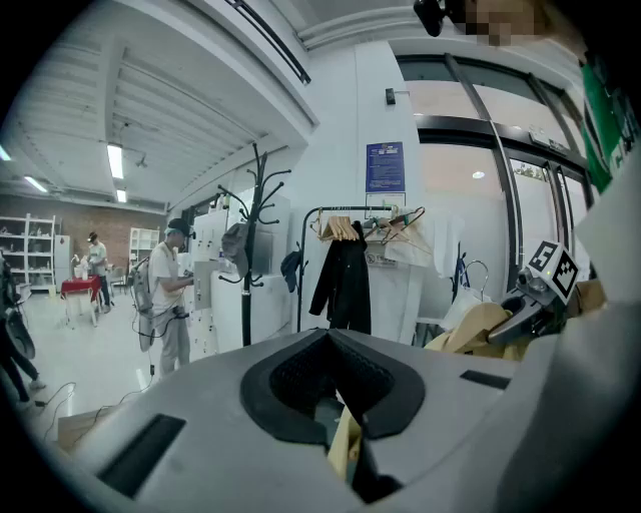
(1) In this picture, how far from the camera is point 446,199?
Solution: About 1111 millimeters
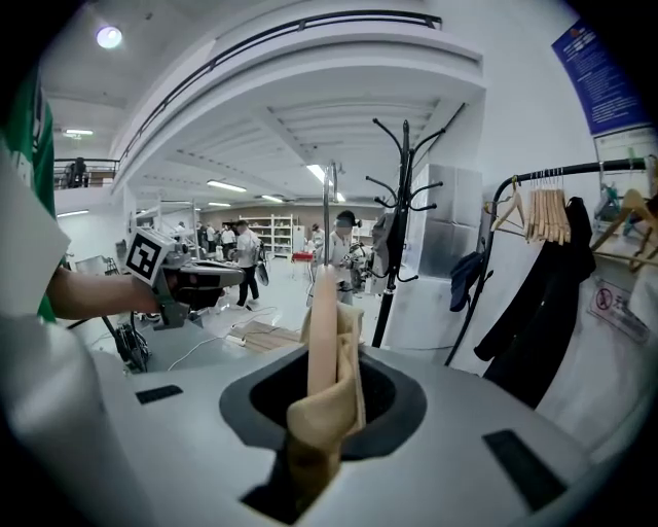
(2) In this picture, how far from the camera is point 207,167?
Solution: About 2444 millimeters
